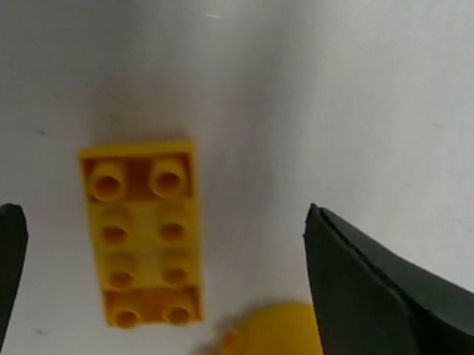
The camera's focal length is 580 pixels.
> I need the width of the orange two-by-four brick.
roughly 3.0 cm
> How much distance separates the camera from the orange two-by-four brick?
roughly 16.2 cm
